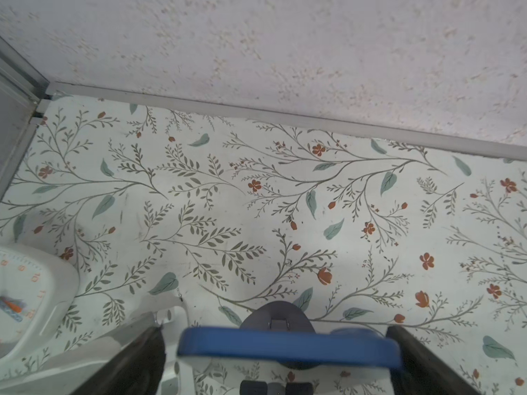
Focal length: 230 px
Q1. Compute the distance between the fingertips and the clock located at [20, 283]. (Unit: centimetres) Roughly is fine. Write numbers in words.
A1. twenty-eight centimetres

